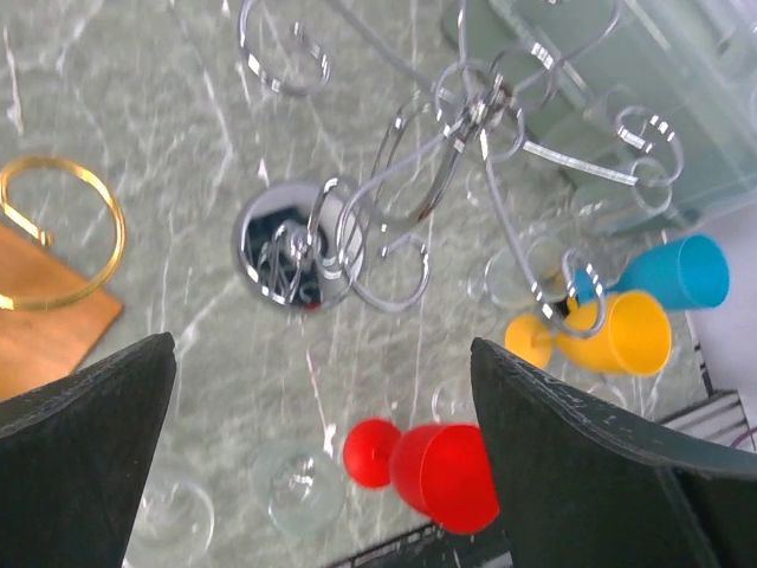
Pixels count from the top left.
**Question:** With 10 inches more along my pointing direction, would I still be short of the orange wooden board seen at [10, 349]? (Y/N)
**Answer:** N

**Question:** Which side of the fingers is the orange wooden board seen at [10, 349] on, and how far over?
**Answer:** Left: 10.9 inches

